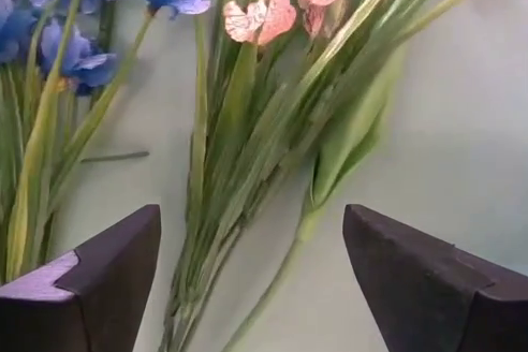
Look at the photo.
<question>If the arm carries something sideways from the blue flower at x=90, y=66 to the stem at x=311, y=216, which direction does it move across the picture, right or left?</question>
<answer>right</answer>
<question>With a dark bar growing down from the image's top, would the blue flower at x=90, y=66 stay uncovered longer than the stem at x=311, y=216?</question>
<answer>no</answer>
<question>If I drag the stem at x=311, y=216 straight toward the blue flower at x=90, y=66, which way does it move in the image, left or right?</question>
<answer>left</answer>
